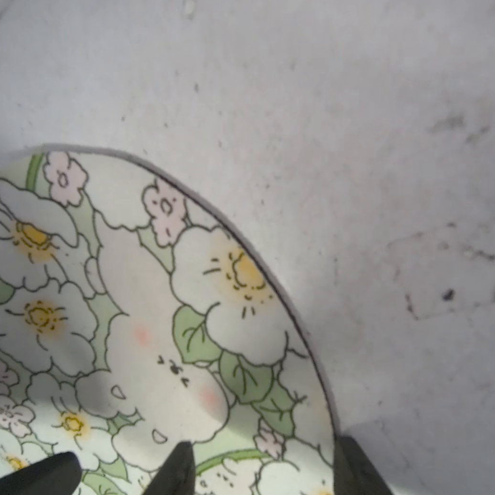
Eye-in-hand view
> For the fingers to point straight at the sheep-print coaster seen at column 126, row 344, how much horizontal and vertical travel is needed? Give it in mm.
Left by 47 millimeters / up by 19 millimeters.
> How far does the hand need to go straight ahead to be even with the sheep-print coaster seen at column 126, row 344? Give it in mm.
26 millimeters.
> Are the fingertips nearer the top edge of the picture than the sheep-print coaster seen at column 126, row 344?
No.
